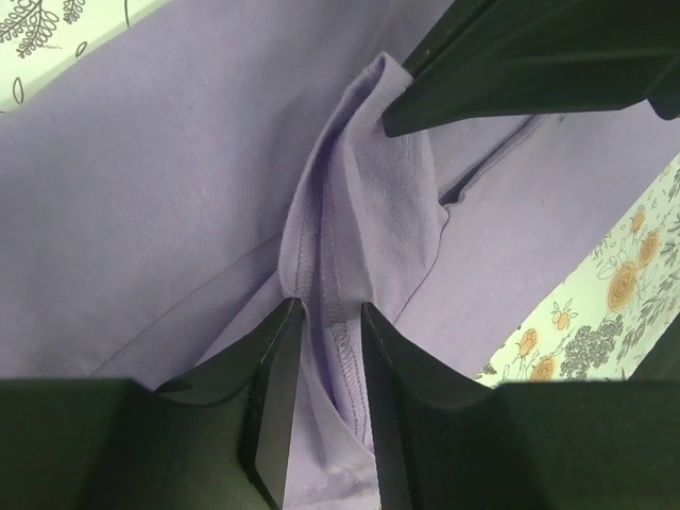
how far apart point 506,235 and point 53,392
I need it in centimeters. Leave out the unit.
24.3
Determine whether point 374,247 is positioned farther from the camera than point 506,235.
no
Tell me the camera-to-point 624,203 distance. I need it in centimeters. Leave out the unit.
30.0
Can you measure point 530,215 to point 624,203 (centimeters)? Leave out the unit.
10.8
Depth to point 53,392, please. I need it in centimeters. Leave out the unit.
3.3
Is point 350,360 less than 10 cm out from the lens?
no
